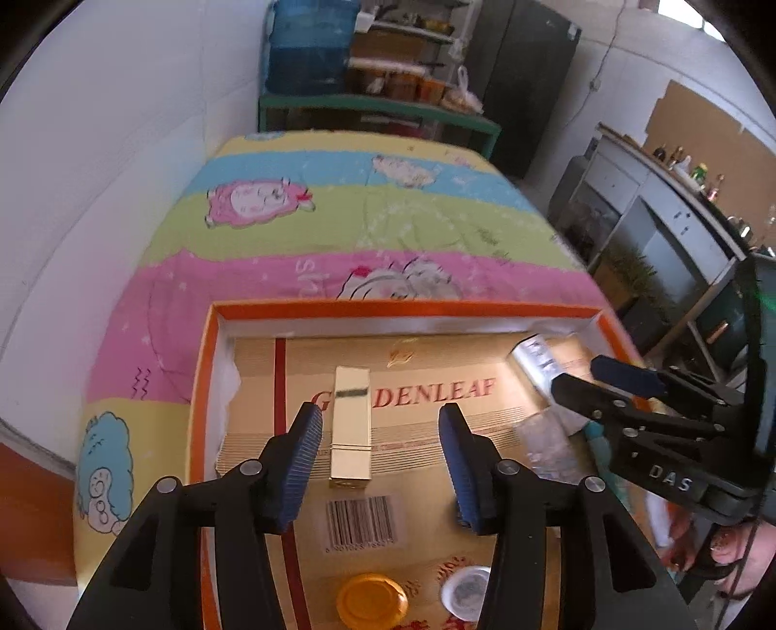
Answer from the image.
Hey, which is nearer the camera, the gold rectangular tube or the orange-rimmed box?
The gold rectangular tube
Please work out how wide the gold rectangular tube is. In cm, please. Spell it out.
Two centimetres
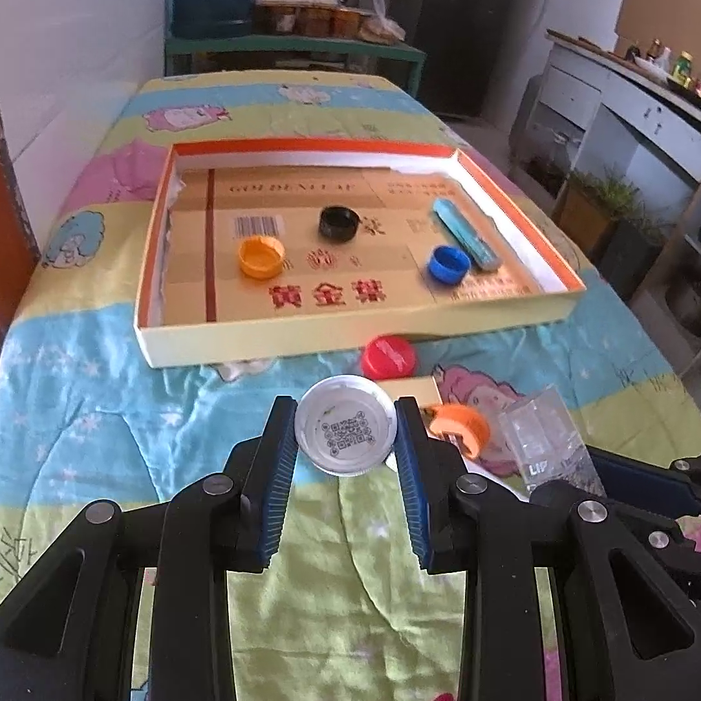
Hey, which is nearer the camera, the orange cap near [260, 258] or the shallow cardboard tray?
The shallow cardboard tray
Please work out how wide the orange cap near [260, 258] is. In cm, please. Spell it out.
Three centimetres
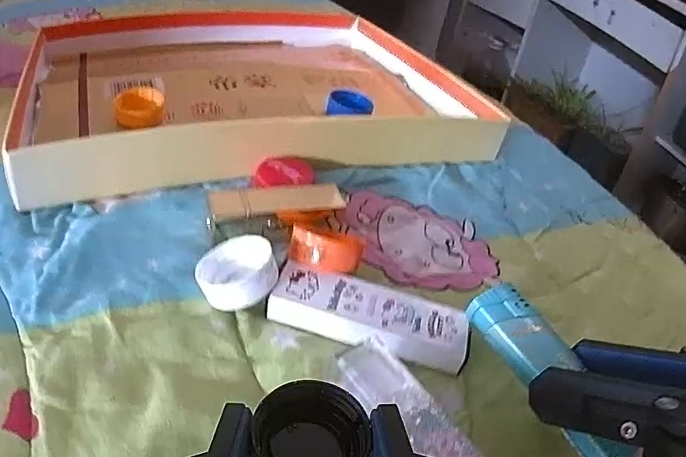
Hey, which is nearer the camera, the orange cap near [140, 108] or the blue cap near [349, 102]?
The orange cap
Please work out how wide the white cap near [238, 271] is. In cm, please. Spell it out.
Three centimetres
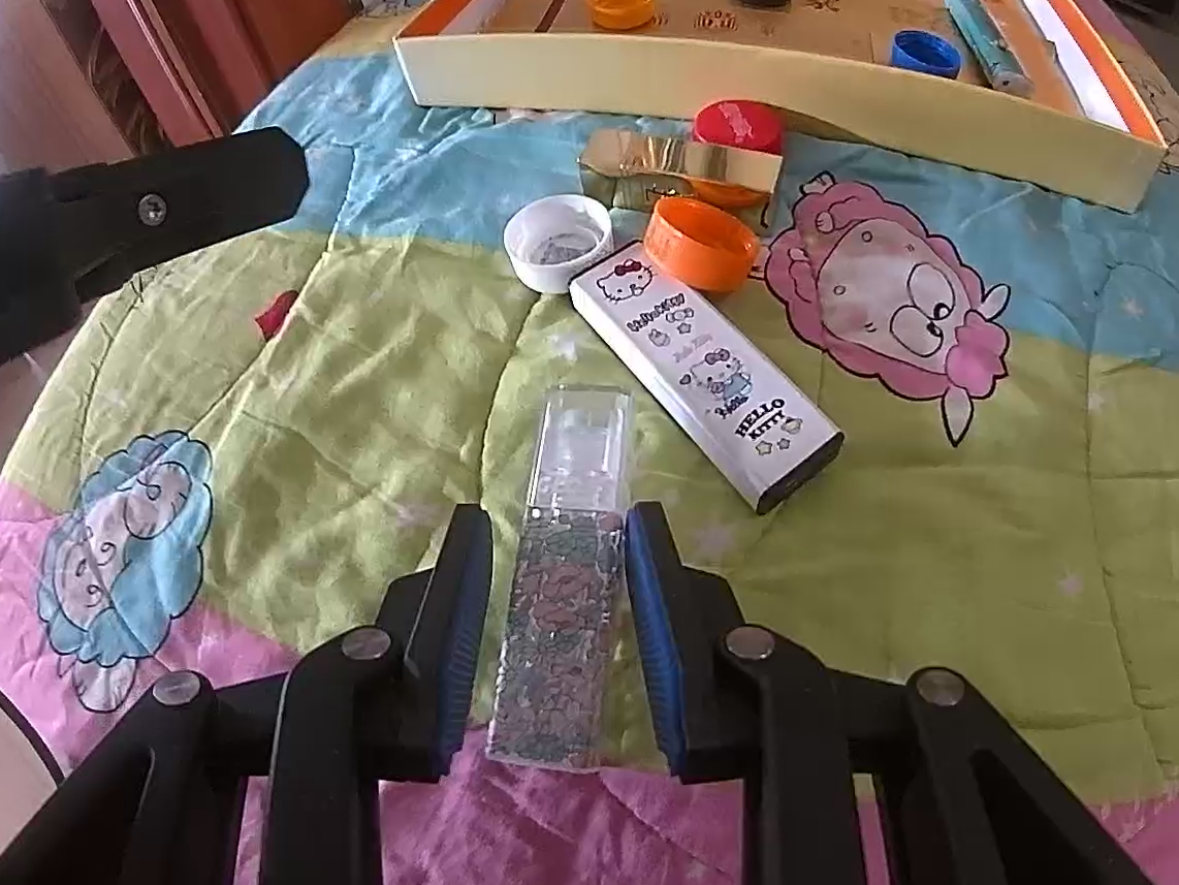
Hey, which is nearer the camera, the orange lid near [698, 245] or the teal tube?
The orange lid
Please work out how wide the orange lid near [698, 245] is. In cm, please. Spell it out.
Three centimetres
